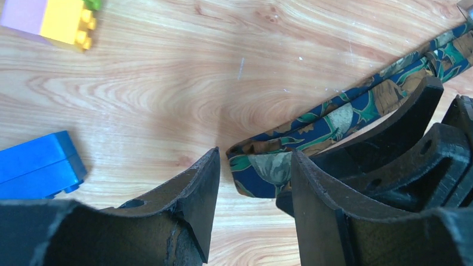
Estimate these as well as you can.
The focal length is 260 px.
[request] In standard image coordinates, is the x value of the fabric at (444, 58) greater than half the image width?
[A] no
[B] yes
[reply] [B] yes
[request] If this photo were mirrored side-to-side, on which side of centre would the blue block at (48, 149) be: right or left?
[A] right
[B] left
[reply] [A] right
